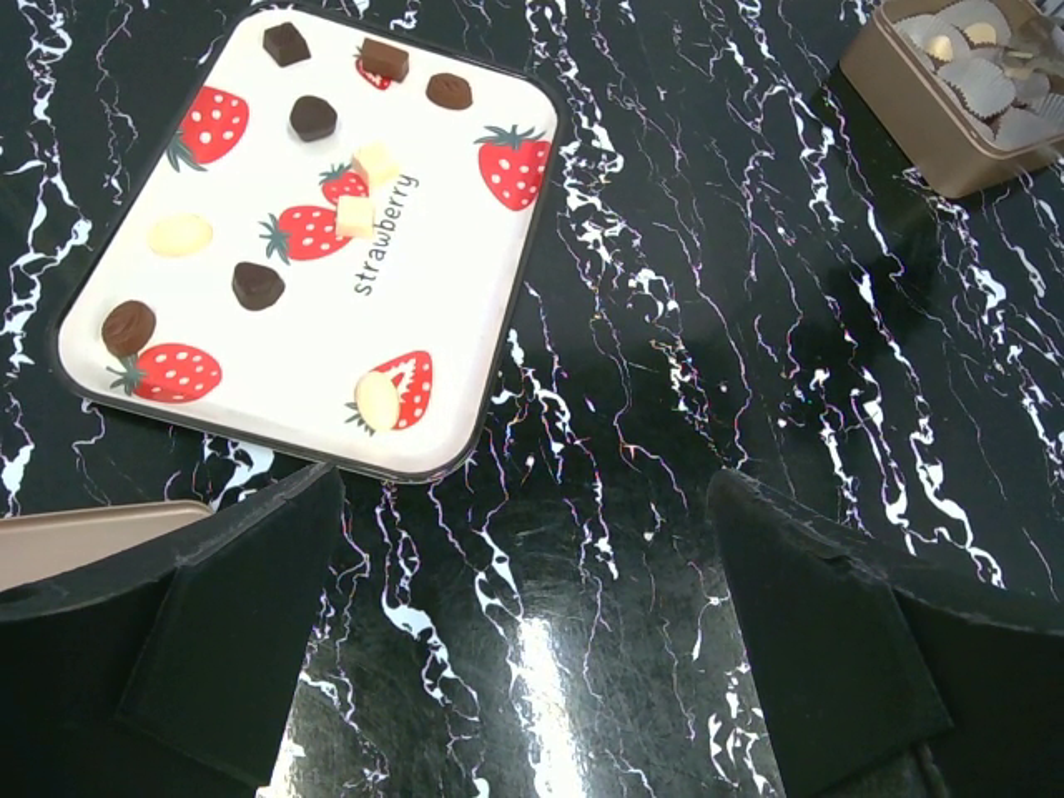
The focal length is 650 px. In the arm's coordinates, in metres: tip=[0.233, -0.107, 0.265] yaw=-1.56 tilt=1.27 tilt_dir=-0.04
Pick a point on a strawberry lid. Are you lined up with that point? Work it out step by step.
Strawberry lid: at (300, 251)
Spot straight below the gripper: (451, 604)
Gap right in the image ~ -0.119 m
Gap up in the image ~ 0.228 m
Image right, in the arm's axes = (cos(yaw), sin(yaw)) = (cos(-1.56), sin(-1.56)) = (0.011, -1.000)
Image up, in the arm's axes = (-sin(yaw), cos(yaw)) = (1.000, 0.011)
Move = gap right * image right + gap up * image up = -0.119 * (0.011, -1.000) + 0.228 * (1.000, 0.011) = (0.227, 0.122) m
Target = tip + move = (0.233, -0.107) + (0.227, 0.122) = (0.460, 0.015) m
Length of the move = sqrt(0.227**2 + 0.122**2) = 0.258 m
Lined up (within 0.02 m)? 0.258 >= 0.02, so no
